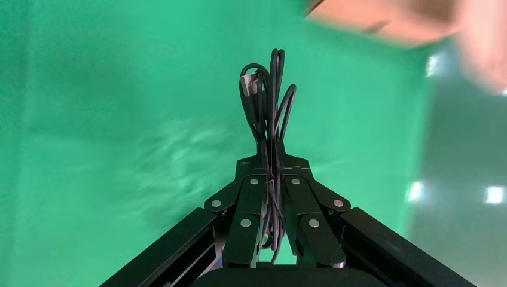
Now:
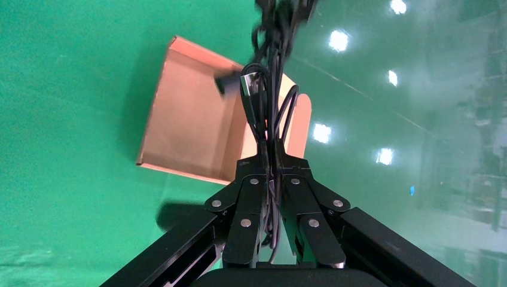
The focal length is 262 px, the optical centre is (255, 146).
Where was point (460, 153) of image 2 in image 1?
out of view
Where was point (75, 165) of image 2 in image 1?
[233, 23]
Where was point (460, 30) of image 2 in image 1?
out of view
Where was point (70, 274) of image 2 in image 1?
hidden
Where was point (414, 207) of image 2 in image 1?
out of view
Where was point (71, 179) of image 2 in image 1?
[232, 43]
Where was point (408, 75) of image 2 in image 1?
out of view
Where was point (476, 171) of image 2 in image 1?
out of view
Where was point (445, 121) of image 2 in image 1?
out of view
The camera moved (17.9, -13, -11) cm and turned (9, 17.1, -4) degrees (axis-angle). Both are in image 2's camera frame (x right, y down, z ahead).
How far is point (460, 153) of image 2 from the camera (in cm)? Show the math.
Match in image 1: out of view, so can't triangulate
Depth by eye ≈ 127.8 cm
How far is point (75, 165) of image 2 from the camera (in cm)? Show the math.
Match in image 1: (233, 23)
Lens distortion: small
Corrected for the turn = (233, 23) rotated by (-9, -17.1, 4) degrees = (161, 60)
Parallax in y = 60 - 165 = -105 px
Pixels from centre = 60 - 146 = -86 px
Depth = (focal length · move down - pixels from centre · move ahead) / parallax = (262 · (-13) - (-86) · (-11)) / (-105) = (-3406 - 946) / (-105) = -4352 / (-105) = 41.4 cm
